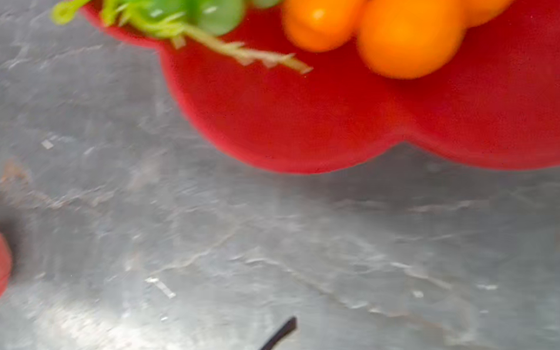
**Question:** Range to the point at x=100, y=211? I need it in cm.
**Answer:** I'd say 18.8 cm.

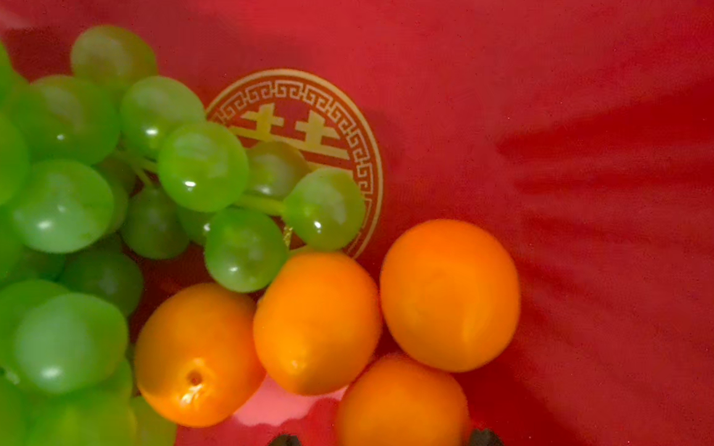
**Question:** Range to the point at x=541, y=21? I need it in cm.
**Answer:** I'd say 9.1 cm.

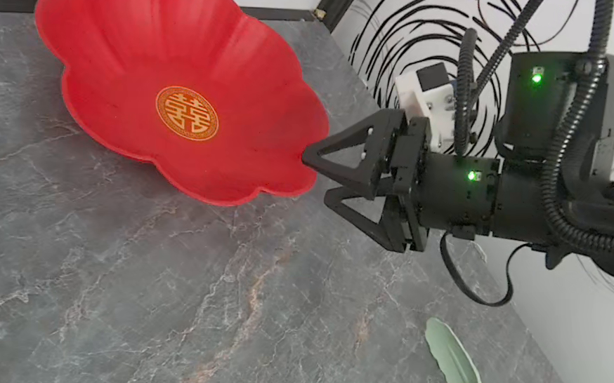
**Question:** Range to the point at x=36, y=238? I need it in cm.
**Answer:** I'd say 32.4 cm.

